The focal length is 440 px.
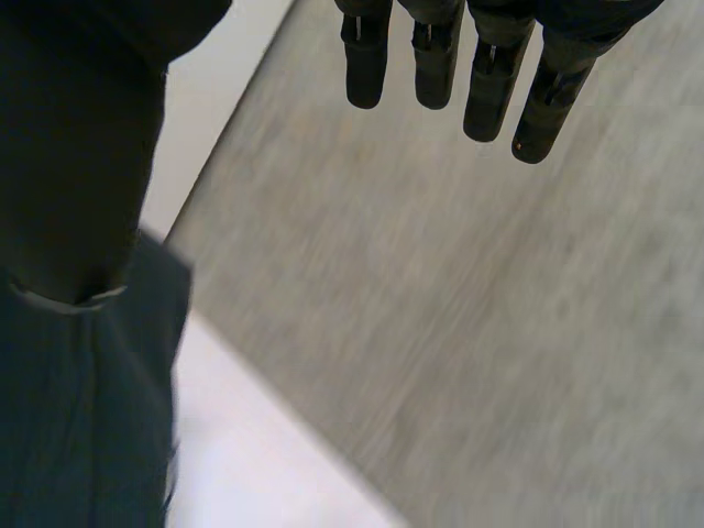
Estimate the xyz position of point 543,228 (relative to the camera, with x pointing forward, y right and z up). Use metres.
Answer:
(0.544, 0.247, 0.041)

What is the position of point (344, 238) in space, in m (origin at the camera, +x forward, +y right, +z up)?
(0.686, -0.005, 0.035)

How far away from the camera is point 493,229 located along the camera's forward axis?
57.5cm

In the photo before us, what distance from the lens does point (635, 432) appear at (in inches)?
18.27

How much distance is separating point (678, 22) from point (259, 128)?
64.0 centimetres

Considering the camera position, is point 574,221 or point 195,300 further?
point 195,300

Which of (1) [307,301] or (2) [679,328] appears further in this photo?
(1) [307,301]

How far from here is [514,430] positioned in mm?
522

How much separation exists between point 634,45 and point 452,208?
0.958 ft

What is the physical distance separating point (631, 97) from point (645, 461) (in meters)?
0.417

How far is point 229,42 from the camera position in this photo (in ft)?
2.531

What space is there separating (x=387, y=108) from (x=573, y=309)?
40.3 centimetres

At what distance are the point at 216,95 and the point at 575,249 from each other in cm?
65.9

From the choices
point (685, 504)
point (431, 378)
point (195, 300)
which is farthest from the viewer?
point (195, 300)

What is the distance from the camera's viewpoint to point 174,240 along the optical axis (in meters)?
0.888

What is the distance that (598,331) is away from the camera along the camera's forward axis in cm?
49.6

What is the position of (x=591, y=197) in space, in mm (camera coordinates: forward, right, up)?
(524, 296, 77)

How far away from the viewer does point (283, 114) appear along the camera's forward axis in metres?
0.795

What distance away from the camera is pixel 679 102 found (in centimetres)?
49.5

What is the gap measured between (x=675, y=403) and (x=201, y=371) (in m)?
0.597

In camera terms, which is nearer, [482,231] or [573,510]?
[573,510]

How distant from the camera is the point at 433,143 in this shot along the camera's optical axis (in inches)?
25.13

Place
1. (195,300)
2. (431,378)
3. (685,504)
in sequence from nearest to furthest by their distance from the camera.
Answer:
1. (685,504)
2. (431,378)
3. (195,300)
